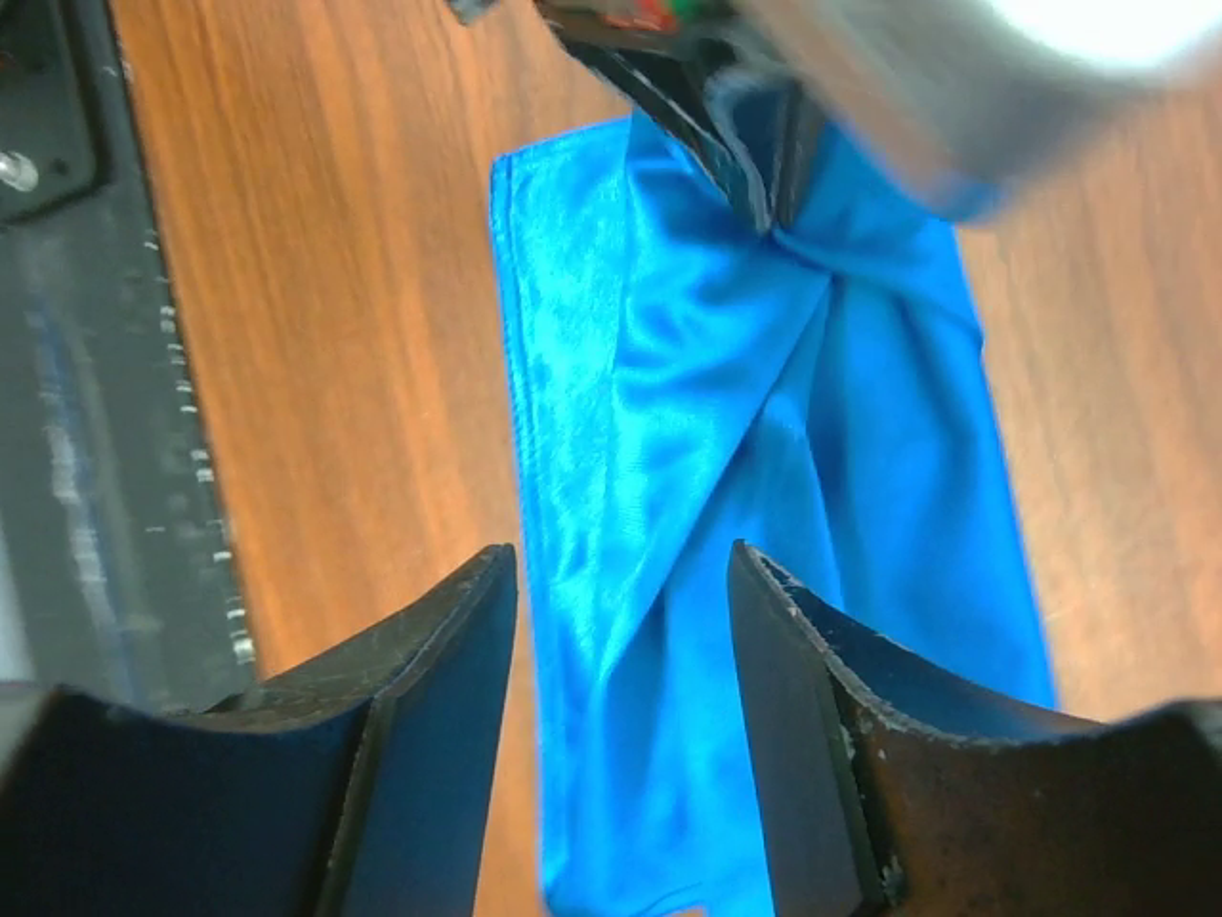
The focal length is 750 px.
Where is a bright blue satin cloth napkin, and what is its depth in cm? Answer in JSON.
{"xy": [718, 383], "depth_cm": 21.3}
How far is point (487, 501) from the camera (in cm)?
25.2
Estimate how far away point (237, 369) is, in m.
0.279
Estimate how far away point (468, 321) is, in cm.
25.1
